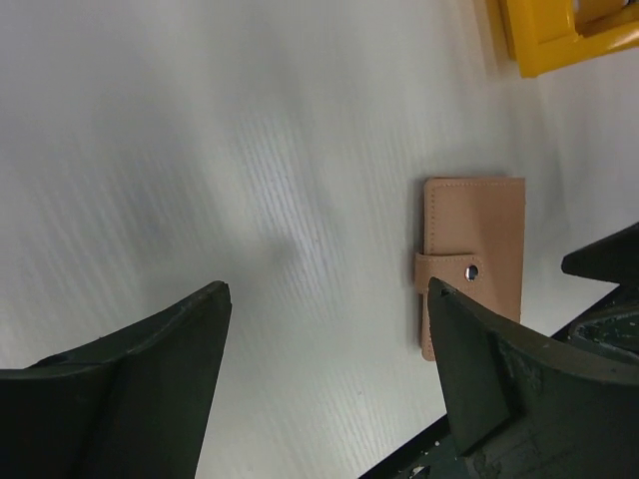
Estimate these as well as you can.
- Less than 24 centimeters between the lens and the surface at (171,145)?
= Yes.
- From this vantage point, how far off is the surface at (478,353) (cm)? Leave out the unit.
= 9.6
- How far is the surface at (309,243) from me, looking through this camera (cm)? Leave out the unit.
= 19.0
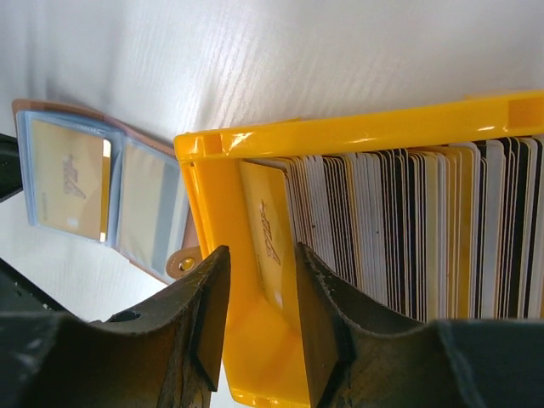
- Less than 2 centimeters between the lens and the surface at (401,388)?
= No.
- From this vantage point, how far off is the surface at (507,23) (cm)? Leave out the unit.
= 13.3
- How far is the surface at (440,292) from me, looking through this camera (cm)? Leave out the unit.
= 14.9
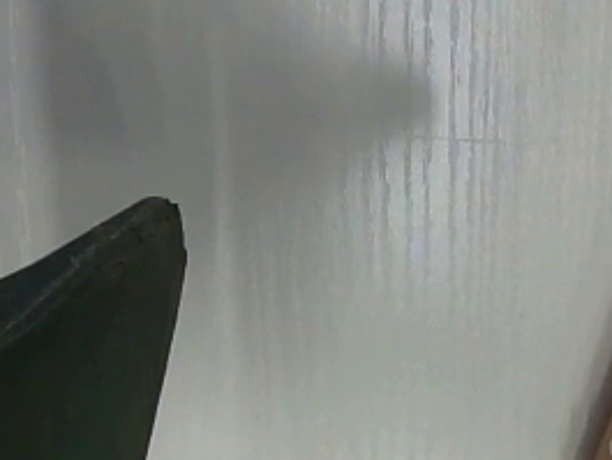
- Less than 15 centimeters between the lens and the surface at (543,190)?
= No.
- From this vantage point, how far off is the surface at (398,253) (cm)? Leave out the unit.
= 18.6
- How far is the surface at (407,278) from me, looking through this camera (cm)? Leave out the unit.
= 18.9
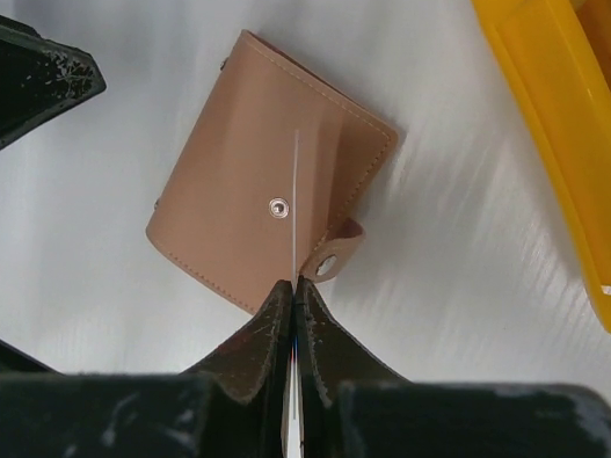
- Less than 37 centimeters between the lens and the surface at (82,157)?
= Yes.
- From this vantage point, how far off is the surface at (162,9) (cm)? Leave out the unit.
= 20.9
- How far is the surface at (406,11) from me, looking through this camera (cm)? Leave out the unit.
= 17.3
